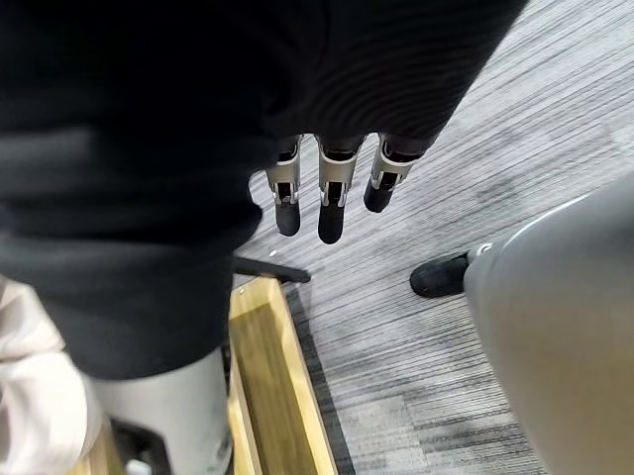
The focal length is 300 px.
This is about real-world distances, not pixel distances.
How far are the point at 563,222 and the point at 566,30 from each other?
0.583 m

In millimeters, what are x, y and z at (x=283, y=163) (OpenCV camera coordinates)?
(-10, -35, 120)

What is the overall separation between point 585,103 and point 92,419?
2.418 feet

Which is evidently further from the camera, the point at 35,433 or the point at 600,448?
the point at 35,433

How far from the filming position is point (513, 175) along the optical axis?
49.4 centimetres

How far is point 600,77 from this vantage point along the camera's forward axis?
0.454m

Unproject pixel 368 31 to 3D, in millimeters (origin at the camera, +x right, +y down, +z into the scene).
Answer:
(10, -36, 49)

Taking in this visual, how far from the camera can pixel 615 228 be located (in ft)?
0.376

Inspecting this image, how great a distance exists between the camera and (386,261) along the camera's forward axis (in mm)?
576

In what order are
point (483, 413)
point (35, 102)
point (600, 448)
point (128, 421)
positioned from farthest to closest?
point (483, 413)
point (600, 448)
point (128, 421)
point (35, 102)

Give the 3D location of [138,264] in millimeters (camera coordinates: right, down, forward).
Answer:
(-26, 2, 46)

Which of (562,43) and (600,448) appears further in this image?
(562,43)

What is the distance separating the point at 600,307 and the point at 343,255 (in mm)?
511

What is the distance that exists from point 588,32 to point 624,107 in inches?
5.77

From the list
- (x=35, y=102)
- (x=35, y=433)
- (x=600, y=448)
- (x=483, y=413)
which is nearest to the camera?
(x=35, y=102)

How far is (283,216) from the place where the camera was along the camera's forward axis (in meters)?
0.161

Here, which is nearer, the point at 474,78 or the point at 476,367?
the point at 474,78

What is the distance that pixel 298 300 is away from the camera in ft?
2.175

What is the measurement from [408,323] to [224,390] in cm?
52.2

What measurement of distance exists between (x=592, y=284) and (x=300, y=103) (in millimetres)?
136

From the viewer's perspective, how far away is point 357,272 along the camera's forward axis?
0.602m

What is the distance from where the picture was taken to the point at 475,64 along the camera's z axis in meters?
0.061

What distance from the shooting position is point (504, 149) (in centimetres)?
50.6
